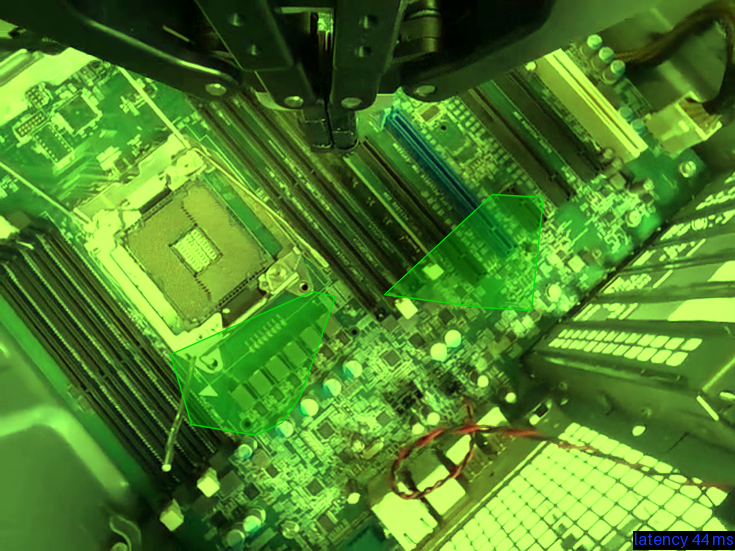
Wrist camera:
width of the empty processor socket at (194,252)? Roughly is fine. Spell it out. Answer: Five centimetres.
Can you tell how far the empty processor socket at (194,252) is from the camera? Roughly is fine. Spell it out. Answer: Twenty-two centimetres.
